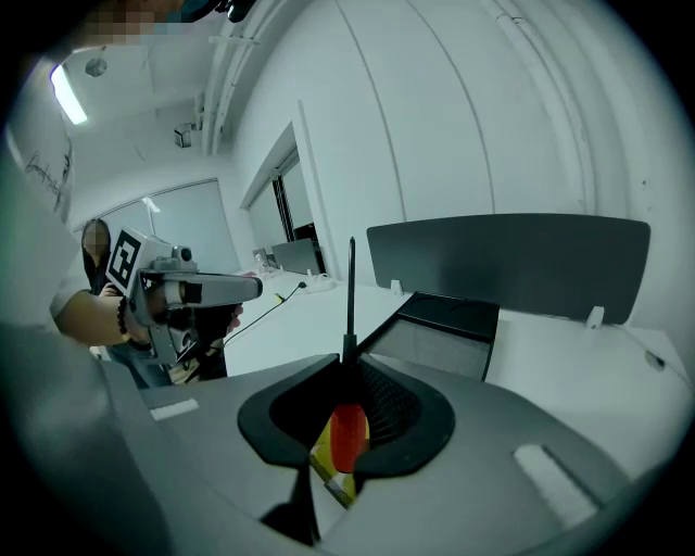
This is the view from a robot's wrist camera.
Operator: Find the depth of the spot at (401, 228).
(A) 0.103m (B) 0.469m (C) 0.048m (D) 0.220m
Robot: B
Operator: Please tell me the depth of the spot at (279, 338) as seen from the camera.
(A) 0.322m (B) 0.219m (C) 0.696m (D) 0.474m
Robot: D
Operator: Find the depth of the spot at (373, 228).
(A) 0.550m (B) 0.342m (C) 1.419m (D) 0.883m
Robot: A
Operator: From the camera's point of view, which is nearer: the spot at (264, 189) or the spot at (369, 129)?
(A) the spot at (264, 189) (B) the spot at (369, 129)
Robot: B
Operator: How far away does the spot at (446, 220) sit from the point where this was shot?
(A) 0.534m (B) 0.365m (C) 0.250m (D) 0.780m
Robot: B
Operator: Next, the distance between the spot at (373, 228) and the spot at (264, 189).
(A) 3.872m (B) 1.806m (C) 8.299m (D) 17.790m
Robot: B
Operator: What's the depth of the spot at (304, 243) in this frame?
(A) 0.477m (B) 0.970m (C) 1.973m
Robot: B
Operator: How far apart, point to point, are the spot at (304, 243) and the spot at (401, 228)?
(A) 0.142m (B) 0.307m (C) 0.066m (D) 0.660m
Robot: D
